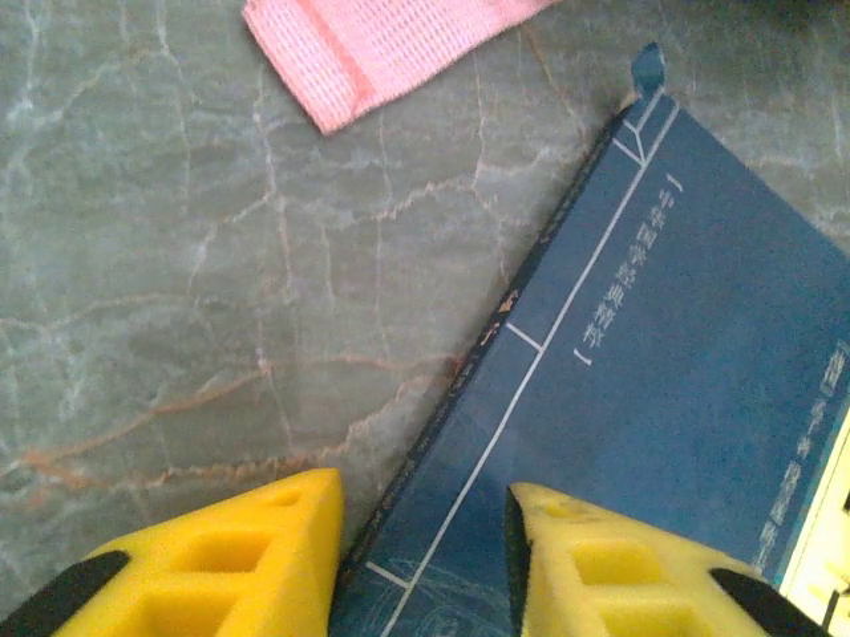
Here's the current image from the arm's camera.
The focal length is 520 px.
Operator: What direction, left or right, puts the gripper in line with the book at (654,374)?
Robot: right
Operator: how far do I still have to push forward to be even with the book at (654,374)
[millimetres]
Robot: 25 millimetres
